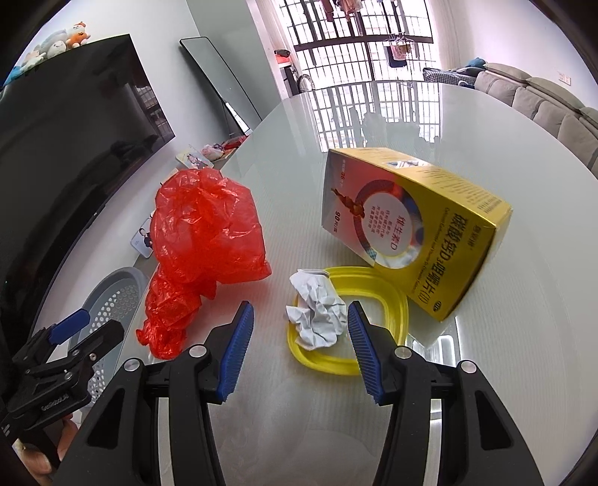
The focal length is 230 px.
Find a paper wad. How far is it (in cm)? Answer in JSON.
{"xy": [317, 322], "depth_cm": 12.9}
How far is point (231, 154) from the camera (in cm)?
142.9
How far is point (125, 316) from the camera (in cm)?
36.5
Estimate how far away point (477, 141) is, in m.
0.271
